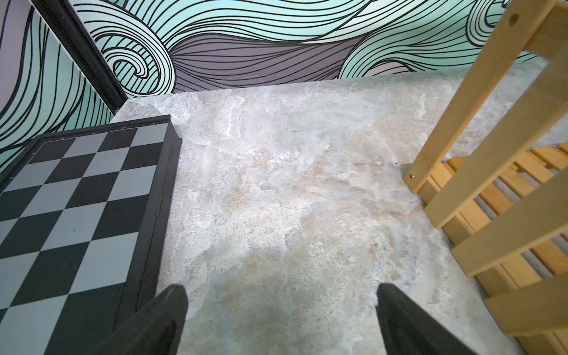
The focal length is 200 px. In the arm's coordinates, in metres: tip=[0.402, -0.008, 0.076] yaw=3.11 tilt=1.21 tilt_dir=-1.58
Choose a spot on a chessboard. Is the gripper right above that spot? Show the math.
Chessboard: at (87, 184)
Going straight down, the gripper lands at: (286, 321)
Offset right in the image ≈ -0.186 m
Offset up in the image ≈ 0.100 m
Image right, in the arm's axes = (cos(yaw), sin(yaw)) = (cos(3.11), sin(3.11)) = (-1.000, 0.032)
Image up, in the arm's axes = (-sin(yaw), cos(yaw)) = (-0.032, -1.000)
Move = offset right * image right + offset up * image up = -0.186 * (-1.000, 0.032) + 0.100 * (-0.032, -1.000) = (0.183, -0.106) m
New position = tip + move = (0.402, -0.008) + (0.183, -0.106) = (0.585, -0.114) m
Distance to move = sqrt(0.183^2 + (-0.106)^2) = 0.211 m
Lined up (within 0.02 m)? 0.211 >= 0.02, so no
